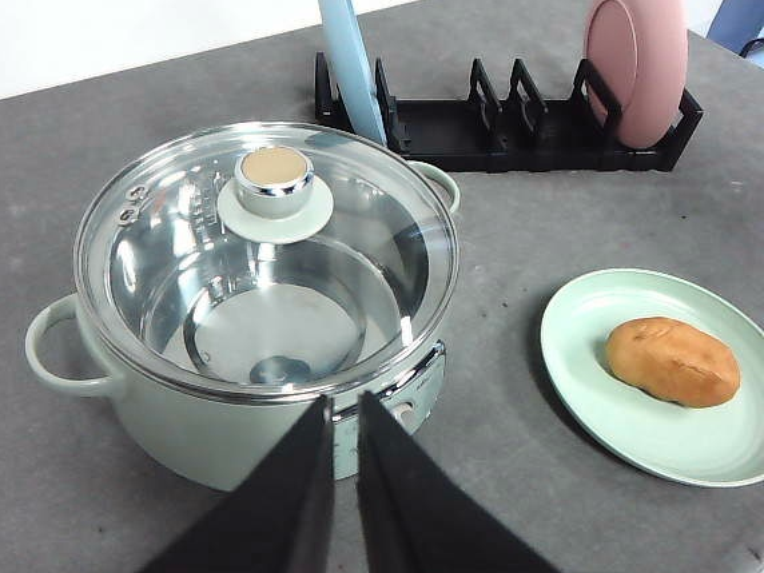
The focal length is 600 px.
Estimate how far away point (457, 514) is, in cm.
7.0
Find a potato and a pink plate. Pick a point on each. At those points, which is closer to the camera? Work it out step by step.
Potato: pixel (672, 359), depth ≈ 46.1 cm
Pink plate: pixel (636, 51), depth ≈ 60.0 cm
Depths: 46.1 < 60.0
Closer: potato
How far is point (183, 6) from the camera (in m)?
0.761
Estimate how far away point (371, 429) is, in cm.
9.3
